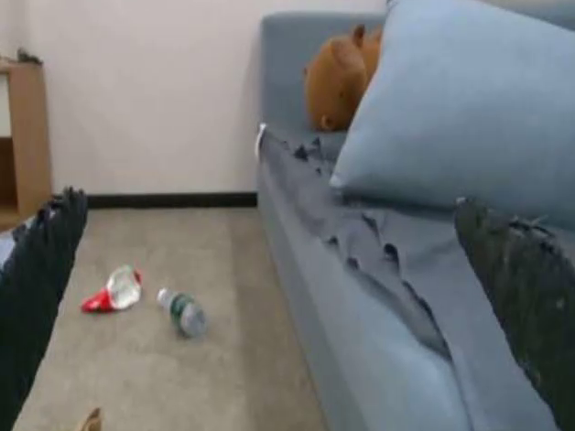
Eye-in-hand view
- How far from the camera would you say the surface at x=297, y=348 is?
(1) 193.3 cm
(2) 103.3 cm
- 2
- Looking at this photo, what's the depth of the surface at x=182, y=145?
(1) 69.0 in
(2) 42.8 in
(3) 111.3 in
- 1
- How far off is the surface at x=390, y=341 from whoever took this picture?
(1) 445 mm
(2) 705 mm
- 1
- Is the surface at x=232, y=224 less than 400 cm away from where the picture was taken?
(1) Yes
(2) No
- 1
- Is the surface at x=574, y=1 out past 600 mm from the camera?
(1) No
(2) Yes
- 2
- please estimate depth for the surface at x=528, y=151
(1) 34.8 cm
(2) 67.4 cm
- 2
